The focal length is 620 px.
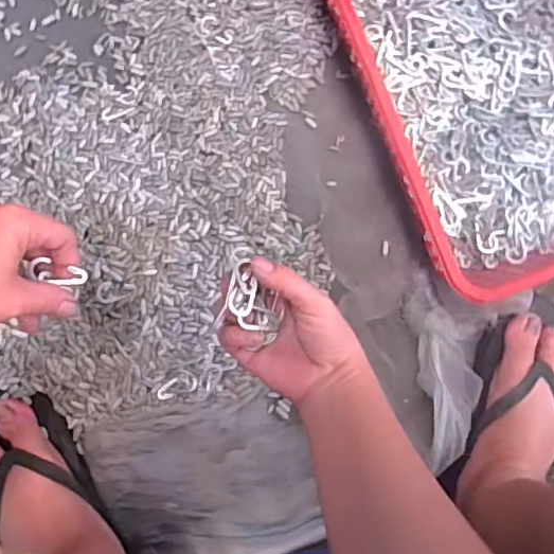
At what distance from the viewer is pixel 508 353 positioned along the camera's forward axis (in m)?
0.562

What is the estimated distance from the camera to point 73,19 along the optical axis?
579 millimetres

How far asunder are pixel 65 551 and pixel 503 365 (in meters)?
0.395

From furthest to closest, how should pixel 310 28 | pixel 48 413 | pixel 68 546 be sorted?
pixel 310 28, pixel 48 413, pixel 68 546

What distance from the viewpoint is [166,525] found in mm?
562

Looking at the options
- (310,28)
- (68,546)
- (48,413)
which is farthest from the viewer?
(310,28)

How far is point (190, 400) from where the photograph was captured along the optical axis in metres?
0.549

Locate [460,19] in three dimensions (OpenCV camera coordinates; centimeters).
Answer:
(16.9, -23.9, 56.6)

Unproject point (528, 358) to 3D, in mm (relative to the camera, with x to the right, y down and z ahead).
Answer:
(221, 71, 557)

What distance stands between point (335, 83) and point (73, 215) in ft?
0.927

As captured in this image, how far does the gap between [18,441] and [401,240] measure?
0.387m

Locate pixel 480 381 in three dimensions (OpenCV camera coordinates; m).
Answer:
(0.181, 0.092, 0.563)

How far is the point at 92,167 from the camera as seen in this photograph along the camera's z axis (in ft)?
1.825

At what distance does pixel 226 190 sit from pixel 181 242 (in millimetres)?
68

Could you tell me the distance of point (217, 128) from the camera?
584 millimetres

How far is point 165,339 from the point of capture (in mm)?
539

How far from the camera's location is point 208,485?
0.564m

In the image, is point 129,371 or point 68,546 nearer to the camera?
point 68,546

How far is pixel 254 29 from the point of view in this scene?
1.944ft

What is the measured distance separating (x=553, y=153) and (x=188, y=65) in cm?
34.6

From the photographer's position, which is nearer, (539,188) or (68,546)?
(68,546)

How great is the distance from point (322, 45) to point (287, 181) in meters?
0.145

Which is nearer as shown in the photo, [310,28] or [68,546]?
[68,546]
